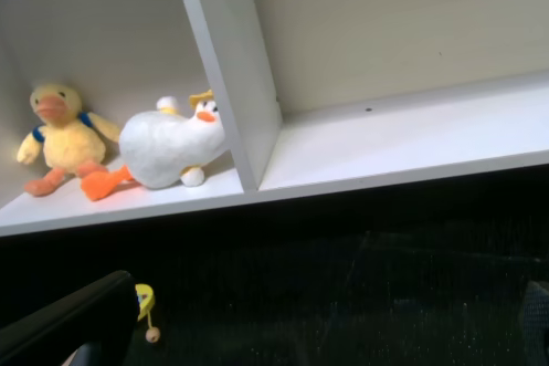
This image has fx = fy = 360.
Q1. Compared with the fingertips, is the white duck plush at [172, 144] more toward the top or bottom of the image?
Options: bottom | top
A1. top

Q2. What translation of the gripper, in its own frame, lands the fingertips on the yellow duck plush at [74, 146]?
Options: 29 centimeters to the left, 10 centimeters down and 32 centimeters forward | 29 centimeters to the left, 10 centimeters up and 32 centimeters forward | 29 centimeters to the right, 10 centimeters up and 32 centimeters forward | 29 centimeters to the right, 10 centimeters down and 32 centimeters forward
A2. 29 centimeters to the left, 10 centimeters down and 32 centimeters forward

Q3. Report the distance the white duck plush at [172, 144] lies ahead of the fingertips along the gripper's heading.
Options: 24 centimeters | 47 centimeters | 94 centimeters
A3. 24 centimeters

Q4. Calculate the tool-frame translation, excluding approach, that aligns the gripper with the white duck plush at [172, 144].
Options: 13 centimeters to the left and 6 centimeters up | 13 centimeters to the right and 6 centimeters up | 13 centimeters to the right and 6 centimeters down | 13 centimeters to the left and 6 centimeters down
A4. 13 centimeters to the left and 6 centimeters down

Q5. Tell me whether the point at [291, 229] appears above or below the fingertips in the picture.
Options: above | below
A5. above

